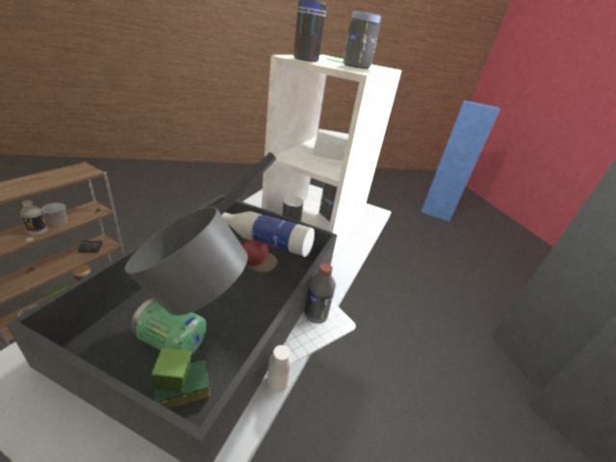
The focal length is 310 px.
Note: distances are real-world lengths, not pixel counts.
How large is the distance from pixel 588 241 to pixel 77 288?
200.7 centimetres

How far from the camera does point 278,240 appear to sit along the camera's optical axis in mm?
813

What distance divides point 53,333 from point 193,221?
334 millimetres

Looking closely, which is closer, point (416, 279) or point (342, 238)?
point (342, 238)

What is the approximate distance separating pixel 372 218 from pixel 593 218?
110.8 centimetres

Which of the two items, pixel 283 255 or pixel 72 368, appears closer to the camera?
pixel 72 368

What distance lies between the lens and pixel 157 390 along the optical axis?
1.820 ft

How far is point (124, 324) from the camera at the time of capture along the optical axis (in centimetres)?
69.6

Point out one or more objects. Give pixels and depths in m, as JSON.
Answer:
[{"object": "bottle", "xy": [320, 295], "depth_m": 0.722}, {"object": "pot", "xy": [196, 260], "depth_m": 0.544}, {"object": "jar", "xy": [361, 39], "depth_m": 0.762}]

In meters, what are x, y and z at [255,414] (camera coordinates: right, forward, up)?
(-0.097, 0.580, -0.338)

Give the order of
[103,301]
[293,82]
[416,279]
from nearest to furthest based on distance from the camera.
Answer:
1. [103,301]
2. [293,82]
3. [416,279]

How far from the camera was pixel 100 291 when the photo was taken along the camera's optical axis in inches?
26.59

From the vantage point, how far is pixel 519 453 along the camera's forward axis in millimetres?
1472

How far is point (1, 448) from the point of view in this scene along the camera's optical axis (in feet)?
1.600

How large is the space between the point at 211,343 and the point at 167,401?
151 millimetres

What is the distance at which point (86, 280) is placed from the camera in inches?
24.96

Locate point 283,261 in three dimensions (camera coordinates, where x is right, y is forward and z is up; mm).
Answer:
(-75, 956, -92)

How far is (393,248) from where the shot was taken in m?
2.765
